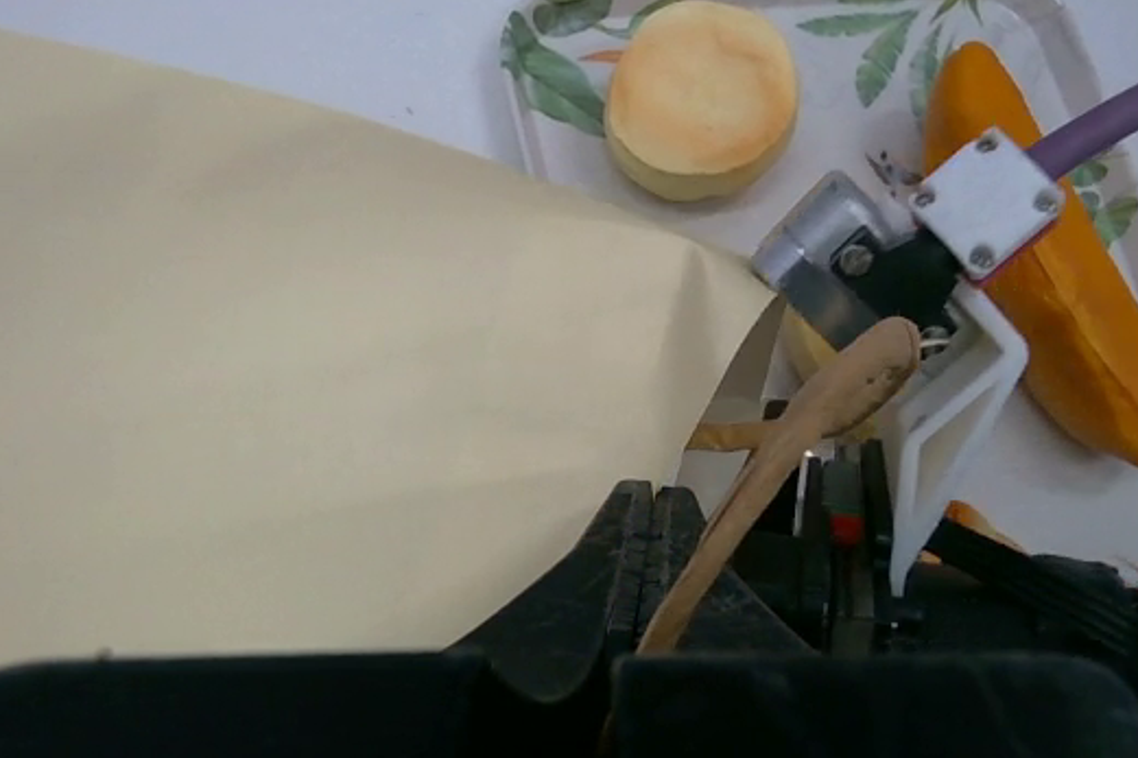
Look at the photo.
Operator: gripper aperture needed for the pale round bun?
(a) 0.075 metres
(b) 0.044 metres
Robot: (a) 0.075 metres
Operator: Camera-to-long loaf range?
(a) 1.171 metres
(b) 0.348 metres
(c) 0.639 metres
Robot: (b) 0.348 metres
